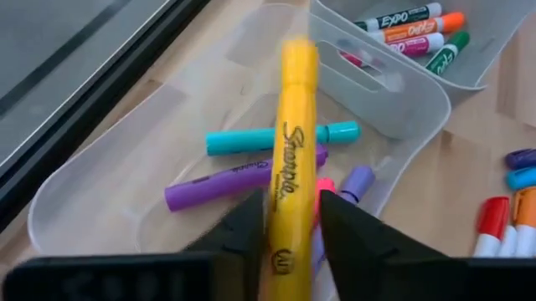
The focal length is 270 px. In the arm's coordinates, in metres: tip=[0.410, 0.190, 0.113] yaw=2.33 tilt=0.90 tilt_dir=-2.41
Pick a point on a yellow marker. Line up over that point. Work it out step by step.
Yellow marker: pixel (293, 125)
Spot straight below the gripper: (295, 200)
Error right in the image ≈ -0.001 m
Error up in the image ≈ 0.026 m
Image right, in the arm's axes = (cos(yaw), sin(yaw)) = (cos(2.33), sin(2.33)) = (-0.688, 0.725)
Image up, in the arm's axes = (-sin(yaw), cos(yaw)) = (-0.725, -0.688)
Move = error right × image right + error up × image up = -0.001 × (-0.688, 0.725) + 0.026 × (-0.725, -0.688) = (-0.018, -0.019) m
Goal = tip + move = (0.410, 0.190) + (-0.018, -0.019) = (0.392, 0.171) m
Length of the move = √((-0.018)² + (-0.019)²) = 0.026 m
Lined up to begin with (within 0.02 m)? 0.026 ≥ 0.02, so no
